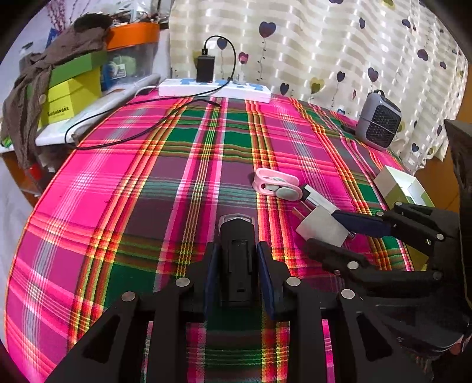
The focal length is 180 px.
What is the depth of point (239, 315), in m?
0.10
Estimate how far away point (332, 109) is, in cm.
57.7
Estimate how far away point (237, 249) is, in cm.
11.0
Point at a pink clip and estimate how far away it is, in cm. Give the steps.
Pixel: (289, 190)
Opposite edges: (254, 178), (301, 190)
Apparent size = √((301 − 254)² + (190 − 178)²) = 49 px
Physical size ≈ 4.8 cm
Depth = focal length × physical size / apparent size = 180 × 4.8 / 49 = 17.6 cm
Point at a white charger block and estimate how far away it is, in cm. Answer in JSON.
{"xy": [171, 87], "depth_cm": 32.2}
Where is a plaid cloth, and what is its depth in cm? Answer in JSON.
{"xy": [121, 220], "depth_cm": 13.5}
